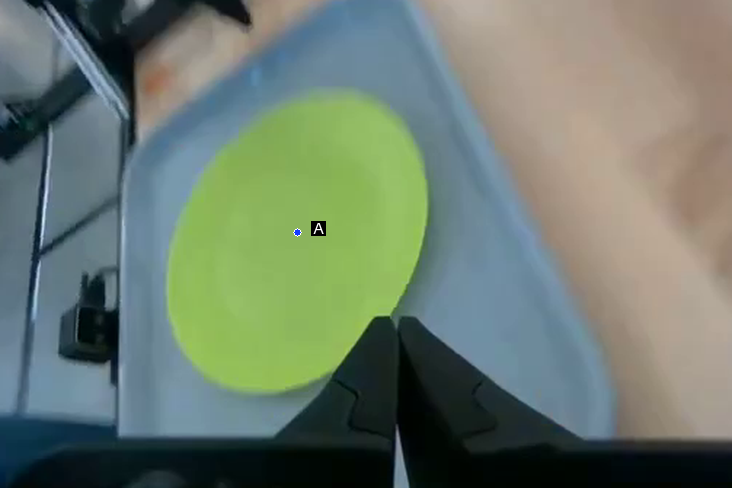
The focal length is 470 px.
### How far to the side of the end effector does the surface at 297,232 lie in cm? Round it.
5 centimeters to the left.

